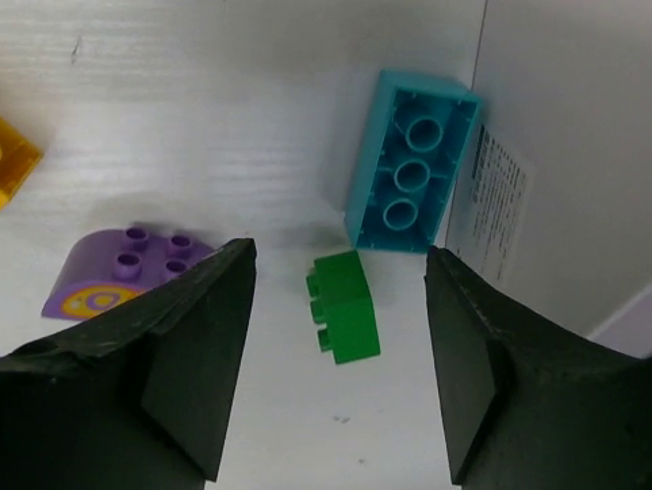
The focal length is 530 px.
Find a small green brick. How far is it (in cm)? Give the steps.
Location: (341, 305)
Edges: (330, 256), (354, 360)
Span in pixels = sqrt((354 - 330)^2 + (360 - 256)^2) = 107 px
Real span: about 4.3 cm
Depth = focal length * real span / span in pixels = 530 * 4.3 / 107 = 21.3 cm
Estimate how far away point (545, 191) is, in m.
0.14
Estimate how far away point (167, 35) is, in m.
0.17
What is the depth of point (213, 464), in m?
0.11
